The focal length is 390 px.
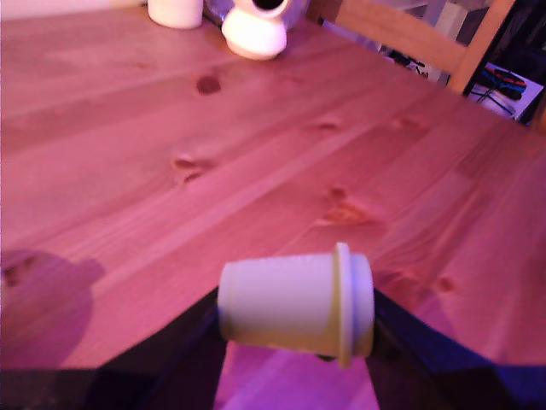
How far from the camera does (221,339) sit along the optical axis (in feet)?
0.377

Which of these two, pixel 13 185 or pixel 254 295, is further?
pixel 13 185

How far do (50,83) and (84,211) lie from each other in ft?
0.557

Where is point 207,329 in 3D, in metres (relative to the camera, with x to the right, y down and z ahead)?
(-0.017, 0.033, 0.104)

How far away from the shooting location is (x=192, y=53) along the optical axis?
46.0cm

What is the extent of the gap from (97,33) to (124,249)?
0.321m

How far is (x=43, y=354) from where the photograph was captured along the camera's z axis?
18.9cm

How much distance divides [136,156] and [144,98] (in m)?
0.090

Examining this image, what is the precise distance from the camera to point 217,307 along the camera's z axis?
11.2 cm

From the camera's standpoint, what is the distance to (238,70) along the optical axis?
0.454 metres

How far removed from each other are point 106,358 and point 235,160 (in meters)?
0.185

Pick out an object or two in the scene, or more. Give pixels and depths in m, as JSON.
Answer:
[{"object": "bare table", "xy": [256, 137], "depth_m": 0.361}, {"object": "coffee capsule", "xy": [295, 307], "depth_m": 0.103}]

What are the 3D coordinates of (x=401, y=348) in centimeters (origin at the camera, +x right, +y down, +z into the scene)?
(2.9, 3.2, 8.8)

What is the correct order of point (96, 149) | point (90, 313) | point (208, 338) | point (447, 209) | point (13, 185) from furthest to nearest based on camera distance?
point (447, 209) → point (96, 149) → point (13, 185) → point (90, 313) → point (208, 338)

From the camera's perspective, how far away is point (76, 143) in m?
0.303

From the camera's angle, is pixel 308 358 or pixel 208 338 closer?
pixel 208 338

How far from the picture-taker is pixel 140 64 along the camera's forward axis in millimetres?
415

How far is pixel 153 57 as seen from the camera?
0.433m
